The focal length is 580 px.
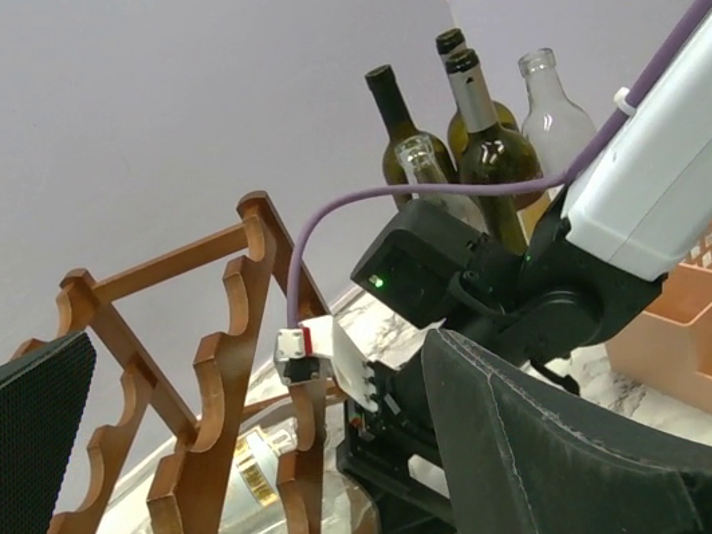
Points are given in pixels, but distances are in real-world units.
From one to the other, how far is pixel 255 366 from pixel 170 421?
168 millimetres

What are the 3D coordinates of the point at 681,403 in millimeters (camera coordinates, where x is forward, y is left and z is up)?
(501, -261, -110)

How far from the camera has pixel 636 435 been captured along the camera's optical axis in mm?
87

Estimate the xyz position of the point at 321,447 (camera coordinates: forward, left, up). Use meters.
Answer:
(0.433, 0.027, -0.135)

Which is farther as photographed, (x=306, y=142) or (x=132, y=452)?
(x=306, y=142)

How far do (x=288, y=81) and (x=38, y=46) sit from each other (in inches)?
11.86

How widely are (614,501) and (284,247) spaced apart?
46.4 cm

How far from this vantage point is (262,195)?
502 millimetres

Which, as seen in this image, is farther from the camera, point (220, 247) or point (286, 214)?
point (286, 214)

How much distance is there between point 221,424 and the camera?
1.011 ft

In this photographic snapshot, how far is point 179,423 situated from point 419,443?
0.349 metres

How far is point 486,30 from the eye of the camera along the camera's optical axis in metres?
0.862

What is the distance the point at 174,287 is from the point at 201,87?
24.3 cm

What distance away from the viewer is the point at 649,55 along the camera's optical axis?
2.365 ft

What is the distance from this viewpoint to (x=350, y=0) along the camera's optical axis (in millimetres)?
776

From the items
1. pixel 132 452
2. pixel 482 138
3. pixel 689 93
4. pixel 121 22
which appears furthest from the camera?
pixel 132 452

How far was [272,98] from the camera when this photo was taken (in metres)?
0.729

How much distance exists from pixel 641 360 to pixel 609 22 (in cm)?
43.6

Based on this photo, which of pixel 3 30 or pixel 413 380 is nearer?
pixel 413 380

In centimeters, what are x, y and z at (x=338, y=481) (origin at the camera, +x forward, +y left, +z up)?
(56.3, 1.8, -20.8)

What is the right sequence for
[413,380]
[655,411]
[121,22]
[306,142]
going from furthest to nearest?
[306,142] > [121,22] > [655,411] > [413,380]

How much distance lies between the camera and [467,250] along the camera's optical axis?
0.363 metres

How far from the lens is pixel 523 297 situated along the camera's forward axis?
332mm
